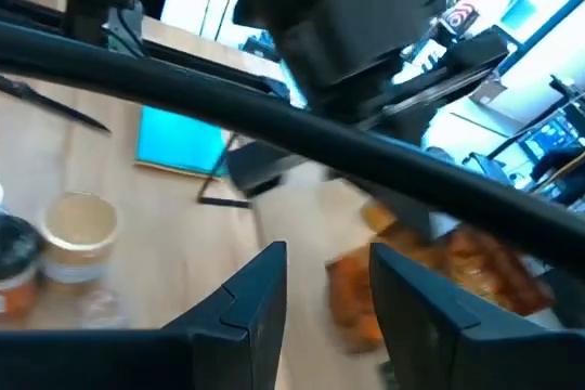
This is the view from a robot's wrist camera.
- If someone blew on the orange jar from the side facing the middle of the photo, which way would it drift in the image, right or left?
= left
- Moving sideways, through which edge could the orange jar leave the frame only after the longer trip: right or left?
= right
